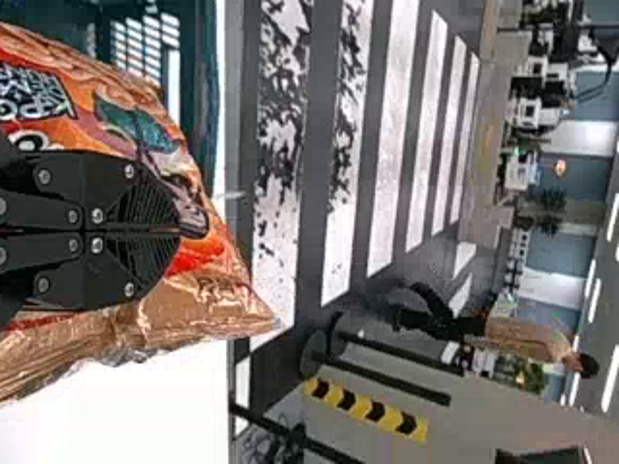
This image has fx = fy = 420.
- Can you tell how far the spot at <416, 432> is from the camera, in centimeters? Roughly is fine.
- 231 centimeters
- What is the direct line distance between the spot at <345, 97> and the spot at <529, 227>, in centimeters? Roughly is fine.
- 1270 centimeters
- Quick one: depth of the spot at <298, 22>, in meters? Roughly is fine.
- 2.00 meters
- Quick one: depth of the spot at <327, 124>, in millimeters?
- 2414 millimeters
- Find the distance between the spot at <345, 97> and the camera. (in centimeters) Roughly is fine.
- 252 centimeters
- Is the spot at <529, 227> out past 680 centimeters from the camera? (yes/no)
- yes
